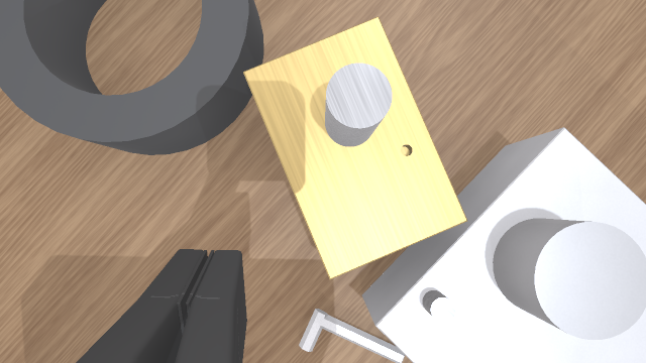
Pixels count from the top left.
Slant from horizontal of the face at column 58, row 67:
90 degrees
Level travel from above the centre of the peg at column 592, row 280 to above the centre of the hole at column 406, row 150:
0.070 m
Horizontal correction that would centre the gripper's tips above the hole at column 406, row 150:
0.071 m
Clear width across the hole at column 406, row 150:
0.004 m
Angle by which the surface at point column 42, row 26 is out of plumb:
0 degrees
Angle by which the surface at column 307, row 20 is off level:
0 degrees
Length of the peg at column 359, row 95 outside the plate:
0.040 m
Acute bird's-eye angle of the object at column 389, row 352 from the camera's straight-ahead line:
69 degrees
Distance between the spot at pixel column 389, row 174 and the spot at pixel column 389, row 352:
0.103 m
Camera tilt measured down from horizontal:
87 degrees
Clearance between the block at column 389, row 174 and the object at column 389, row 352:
0.026 m
